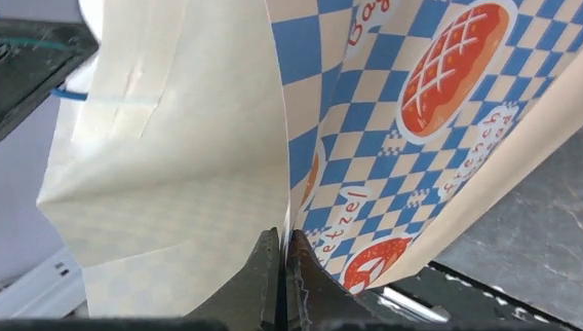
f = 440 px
distant one of the spot at pixel x=10, y=183, the spot at pixel x=290, y=272: The spot at pixel x=10, y=183.
farther-by the spot at pixel x=496, y=258 vs the spot at pixel x=160, y=49: 16 centimeters.
camera range to the spot at pixel x=150, y=14: 22 centimeters.
depth at the spot at pixel x=51, y=322: 3 centimeters.
depth reading for the spot at pixel x=465, y=243: 40 centimeters.
